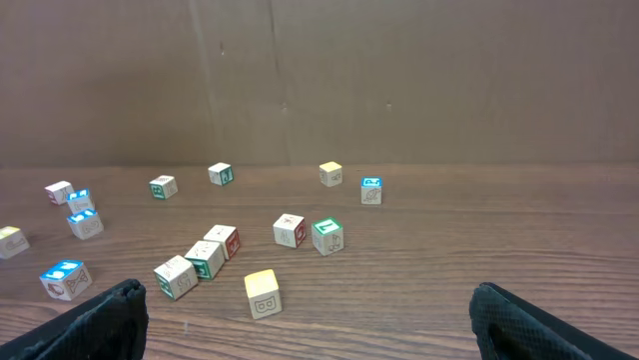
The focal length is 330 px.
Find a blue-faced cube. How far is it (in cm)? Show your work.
Position in the image: (65, 280)
Opposite edges: (56, 265), (77, 294)
Span in the image = √((77 - 56)² + (294 - 265)²) = 36 px
Physical span ≈ 4.0 cm
Distance from the camera = focal length · physical span / span in the image = 330 · 4.0 / 36 = 36.7 cm
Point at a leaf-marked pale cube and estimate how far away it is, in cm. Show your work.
Position in the image: (261, 281)
Opposite edges: (258, 272), (268, 315)
Span in the image = √((268 - 258)² + (315 - 272)²) = 44 px
Physical span ≈ 4.2 cm
Distance from the camera = focal length · physical span / span in the image = 330 · 4.2 / 44 = 31.5 cm
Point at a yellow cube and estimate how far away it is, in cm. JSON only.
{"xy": [331, 168], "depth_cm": 54.3}
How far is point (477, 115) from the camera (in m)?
0.555
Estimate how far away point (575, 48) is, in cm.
48.9
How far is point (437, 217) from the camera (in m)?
0.446
